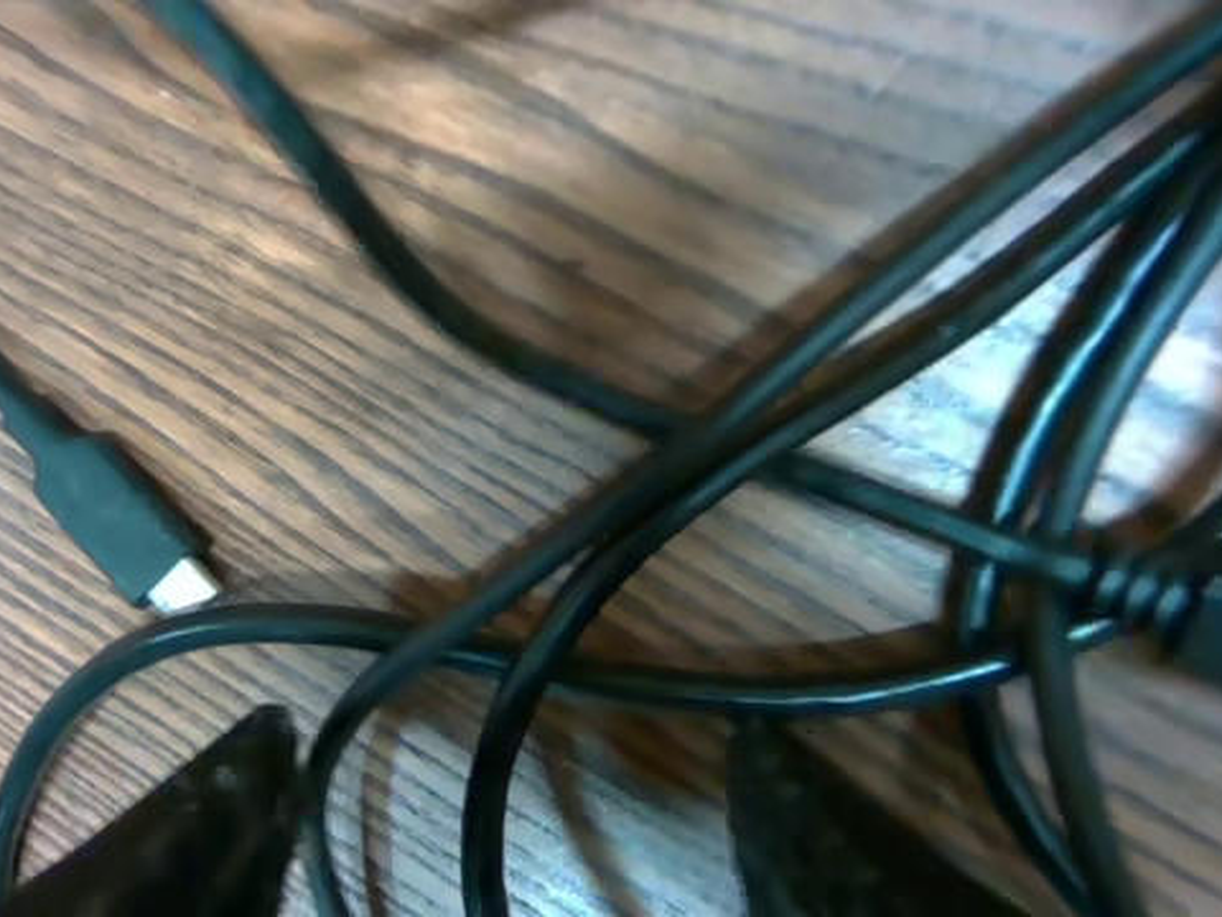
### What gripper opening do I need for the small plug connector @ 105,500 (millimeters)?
Something like 13 mm.

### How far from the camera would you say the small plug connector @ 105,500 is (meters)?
About 0.115 m from the camera.

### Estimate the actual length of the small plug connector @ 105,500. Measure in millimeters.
That's around 32 mm.

